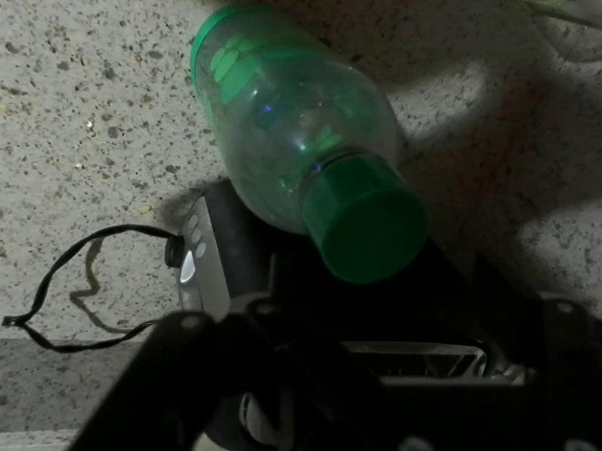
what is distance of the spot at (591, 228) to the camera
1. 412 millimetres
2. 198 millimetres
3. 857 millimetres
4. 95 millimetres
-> 1. 412 millimetres
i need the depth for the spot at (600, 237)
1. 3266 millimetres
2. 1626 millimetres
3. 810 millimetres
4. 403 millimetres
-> 4. 403 millimetres
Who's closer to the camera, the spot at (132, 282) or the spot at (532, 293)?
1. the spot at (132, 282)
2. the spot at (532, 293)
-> 2. the spot at (532, 293)
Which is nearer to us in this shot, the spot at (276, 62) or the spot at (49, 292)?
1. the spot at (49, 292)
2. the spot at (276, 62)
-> 2. the spot at (276, 62)
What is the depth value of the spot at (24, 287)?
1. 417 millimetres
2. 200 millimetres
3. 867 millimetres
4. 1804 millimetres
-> 1. 417 millimetres
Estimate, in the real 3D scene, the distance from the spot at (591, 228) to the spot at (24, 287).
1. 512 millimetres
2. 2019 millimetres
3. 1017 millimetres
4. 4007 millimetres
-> 1. 512 millimetres
